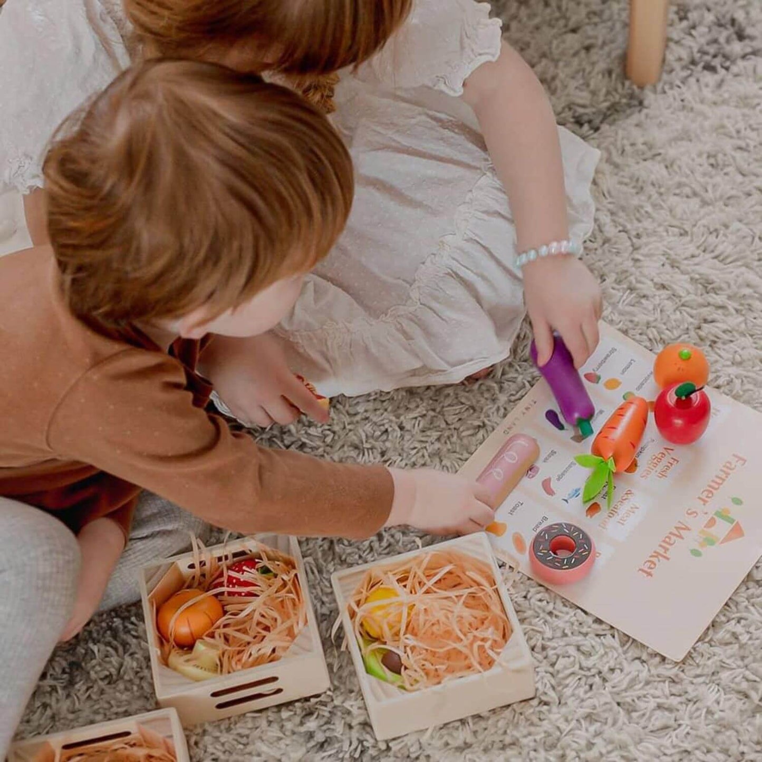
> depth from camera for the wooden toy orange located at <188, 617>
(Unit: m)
1.2 meters.
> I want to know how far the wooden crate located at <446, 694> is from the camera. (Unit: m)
1.1 meters.
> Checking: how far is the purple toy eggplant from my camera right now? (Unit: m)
1.3 meters.
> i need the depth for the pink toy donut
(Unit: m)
1.2 meters.
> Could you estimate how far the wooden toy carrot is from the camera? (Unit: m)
1.2 meters.
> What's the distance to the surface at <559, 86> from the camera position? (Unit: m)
1.5 meters.
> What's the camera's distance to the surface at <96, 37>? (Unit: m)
1.2 meters.
